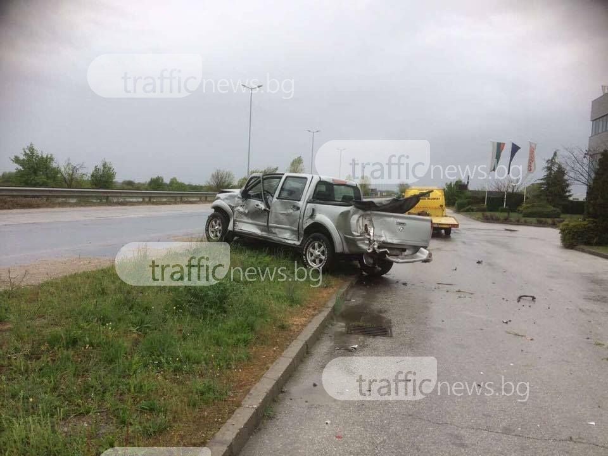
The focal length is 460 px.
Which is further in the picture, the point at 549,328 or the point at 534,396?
the point at 549,328

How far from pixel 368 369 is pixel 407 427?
47.2 inches

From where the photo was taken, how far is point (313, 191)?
939 cm

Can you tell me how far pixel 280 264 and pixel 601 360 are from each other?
5.38m

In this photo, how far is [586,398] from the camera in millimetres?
4285

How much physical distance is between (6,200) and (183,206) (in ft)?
40.4

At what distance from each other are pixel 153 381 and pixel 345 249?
543 centimetres

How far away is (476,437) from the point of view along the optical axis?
3527 millimetres

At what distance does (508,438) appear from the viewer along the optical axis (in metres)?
3.52

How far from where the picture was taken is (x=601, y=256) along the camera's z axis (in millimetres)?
15852

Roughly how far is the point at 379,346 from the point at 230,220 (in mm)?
5818

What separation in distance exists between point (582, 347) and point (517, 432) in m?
2.81

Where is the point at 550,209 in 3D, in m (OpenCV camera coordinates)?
(22.79, -1.73, 42.88)

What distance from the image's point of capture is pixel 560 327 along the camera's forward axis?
261 inches

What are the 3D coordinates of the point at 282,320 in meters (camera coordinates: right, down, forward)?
(-0.28, 1.17, 5.88)

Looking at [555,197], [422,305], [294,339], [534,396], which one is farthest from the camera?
[555,197]

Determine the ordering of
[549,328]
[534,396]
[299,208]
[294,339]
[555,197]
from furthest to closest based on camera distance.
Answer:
1. [555,197]
2. [299,208]
3. [549,328]
4. [294,339]
5. [534,396]

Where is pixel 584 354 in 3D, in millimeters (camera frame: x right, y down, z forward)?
(3325, 1503, 5492)

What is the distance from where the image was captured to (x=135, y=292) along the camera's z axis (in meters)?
5.79

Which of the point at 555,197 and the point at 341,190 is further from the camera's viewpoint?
the point at 555,197

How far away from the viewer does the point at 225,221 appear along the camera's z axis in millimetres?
10750

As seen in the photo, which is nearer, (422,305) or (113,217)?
(422,305)

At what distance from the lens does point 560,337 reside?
20.1 ft
